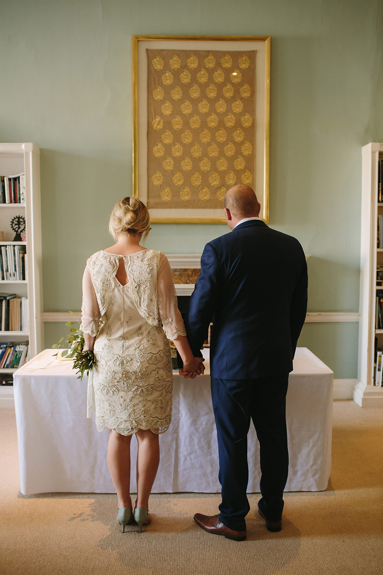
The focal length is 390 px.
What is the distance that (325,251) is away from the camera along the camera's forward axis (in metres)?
3.93

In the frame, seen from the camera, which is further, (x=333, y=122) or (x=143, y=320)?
(x=333, y=122)

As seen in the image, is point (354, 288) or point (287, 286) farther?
point (354, 288)

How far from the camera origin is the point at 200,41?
3.71 m

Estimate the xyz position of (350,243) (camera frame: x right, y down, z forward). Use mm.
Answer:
(1603, -439, 3936)

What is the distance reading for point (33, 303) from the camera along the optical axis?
369 cm

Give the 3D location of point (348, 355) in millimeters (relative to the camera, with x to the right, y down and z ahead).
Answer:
(1616, 695, 4023)

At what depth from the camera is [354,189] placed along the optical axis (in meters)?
3.89

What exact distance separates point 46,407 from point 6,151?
8.29 ft

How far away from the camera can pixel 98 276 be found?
1869 mm

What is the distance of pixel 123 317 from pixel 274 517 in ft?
4.24

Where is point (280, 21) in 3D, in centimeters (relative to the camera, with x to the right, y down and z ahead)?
(85, -254, 374)

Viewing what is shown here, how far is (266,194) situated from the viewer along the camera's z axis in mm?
3811

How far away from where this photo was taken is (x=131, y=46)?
3.72 metres

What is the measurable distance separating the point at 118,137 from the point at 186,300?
5.63 ft

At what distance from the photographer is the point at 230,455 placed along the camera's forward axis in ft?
6.13

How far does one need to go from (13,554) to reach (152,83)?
3.76 m

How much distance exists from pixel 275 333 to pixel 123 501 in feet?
3.81

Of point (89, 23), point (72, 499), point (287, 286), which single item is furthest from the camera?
point (89, 23)

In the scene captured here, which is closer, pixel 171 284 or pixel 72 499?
pixel 171 284

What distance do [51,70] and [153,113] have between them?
3.45ft

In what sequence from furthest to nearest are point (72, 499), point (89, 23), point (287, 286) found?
point (89, 23)
point (72, 499)
point (287, 286)

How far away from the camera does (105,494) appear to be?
2.35m
